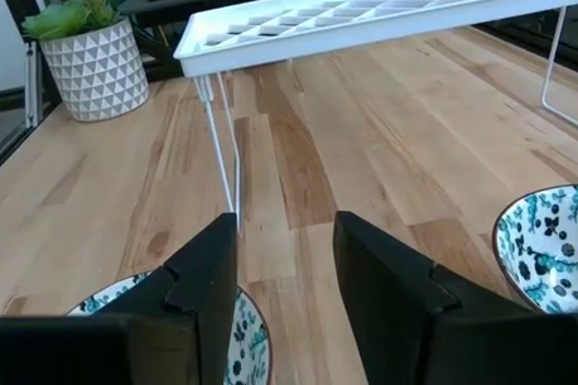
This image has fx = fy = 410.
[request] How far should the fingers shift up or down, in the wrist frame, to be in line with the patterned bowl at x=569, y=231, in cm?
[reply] 6.6 down
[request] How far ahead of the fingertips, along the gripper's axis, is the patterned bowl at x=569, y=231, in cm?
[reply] 10.8
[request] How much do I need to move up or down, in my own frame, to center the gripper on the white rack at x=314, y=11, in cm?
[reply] 5.1 up
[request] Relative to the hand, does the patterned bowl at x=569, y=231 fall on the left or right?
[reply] right
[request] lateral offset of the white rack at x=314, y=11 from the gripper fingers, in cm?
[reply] 4.1 right
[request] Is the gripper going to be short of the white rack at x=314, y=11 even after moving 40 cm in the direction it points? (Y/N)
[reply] N.
